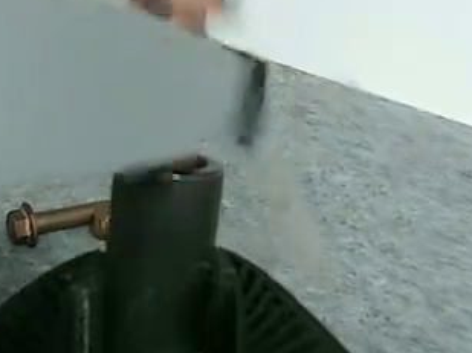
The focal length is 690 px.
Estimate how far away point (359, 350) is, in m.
0.27
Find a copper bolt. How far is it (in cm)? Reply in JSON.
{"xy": [25, 223], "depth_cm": 30.2}
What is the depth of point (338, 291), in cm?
30.1
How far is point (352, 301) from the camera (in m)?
0.30
